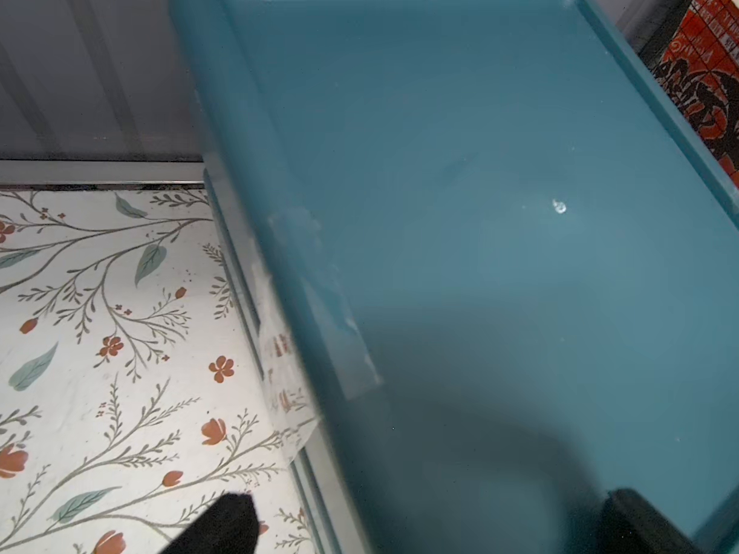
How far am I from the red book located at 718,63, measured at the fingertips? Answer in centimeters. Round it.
37

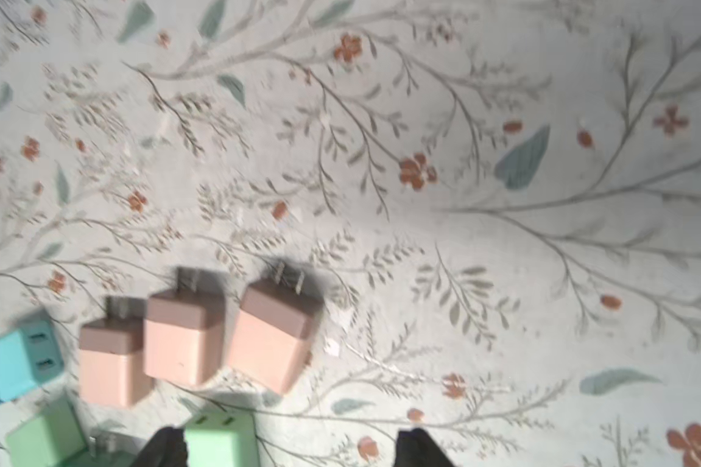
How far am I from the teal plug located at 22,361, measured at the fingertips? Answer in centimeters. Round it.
27

